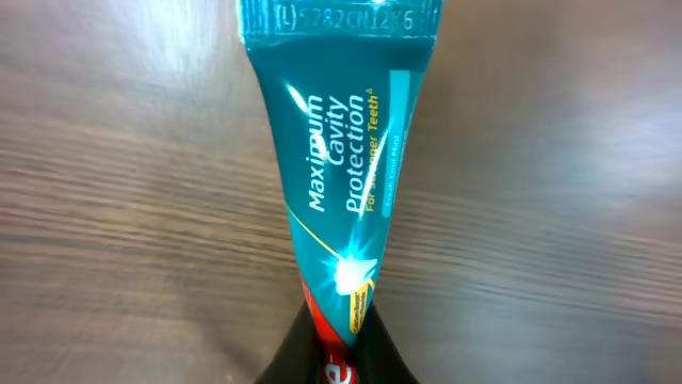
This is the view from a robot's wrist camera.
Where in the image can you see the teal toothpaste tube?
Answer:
x=339, y=160
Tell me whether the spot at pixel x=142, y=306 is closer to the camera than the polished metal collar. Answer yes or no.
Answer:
I'd need a view that shows the polished metal collar, and this one doesn't.
